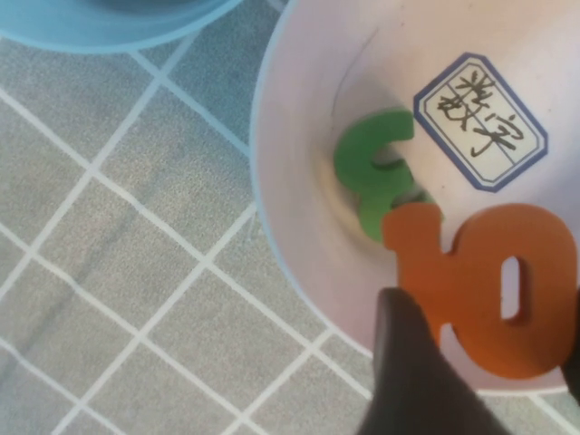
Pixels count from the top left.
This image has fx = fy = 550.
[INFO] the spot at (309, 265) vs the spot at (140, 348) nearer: the spot at (309, 265)
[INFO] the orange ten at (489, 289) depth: 114mm
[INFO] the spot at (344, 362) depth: 194mm
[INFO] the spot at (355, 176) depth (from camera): 162mm
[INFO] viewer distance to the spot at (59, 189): 189mm
